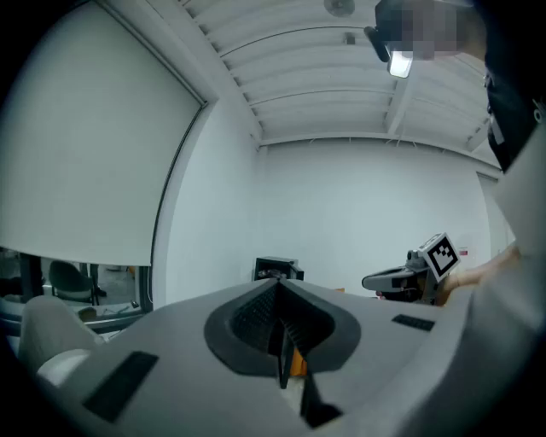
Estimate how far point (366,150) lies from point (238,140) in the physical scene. approx. 177.4 cm
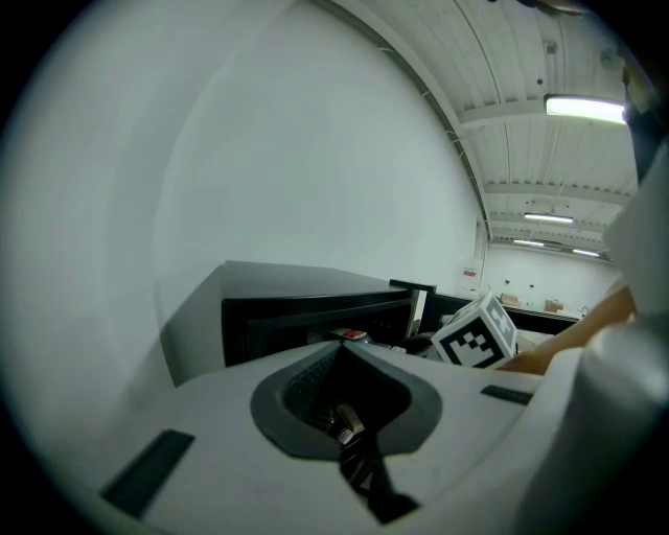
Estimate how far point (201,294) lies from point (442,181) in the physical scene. approx. 186.1 cm
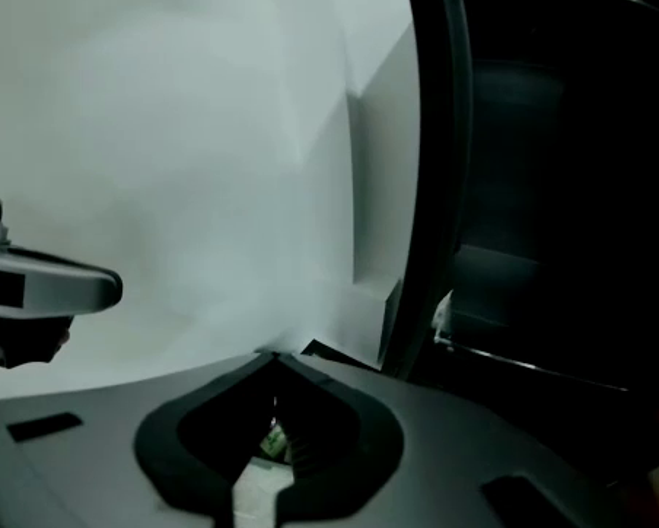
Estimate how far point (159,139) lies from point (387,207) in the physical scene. approx. 50.6 cm
